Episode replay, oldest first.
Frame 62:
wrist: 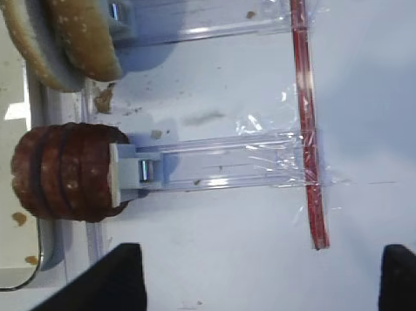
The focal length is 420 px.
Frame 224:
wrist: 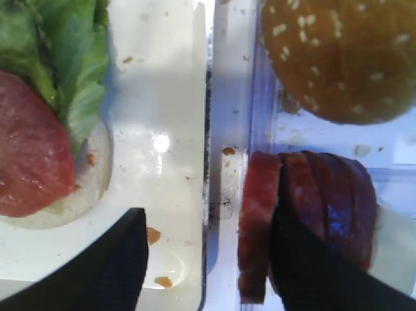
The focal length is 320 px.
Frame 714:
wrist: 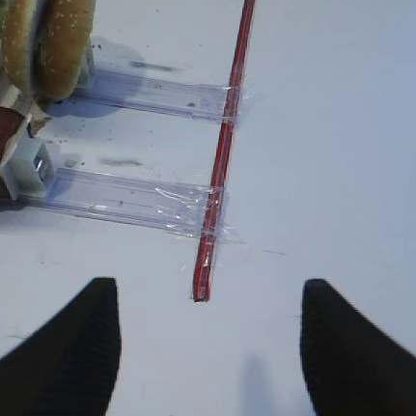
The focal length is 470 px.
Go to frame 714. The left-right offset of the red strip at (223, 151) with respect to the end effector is 1 cm to the right.
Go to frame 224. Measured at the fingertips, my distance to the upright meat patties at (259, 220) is 2 cm.
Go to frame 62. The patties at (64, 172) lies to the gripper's left.
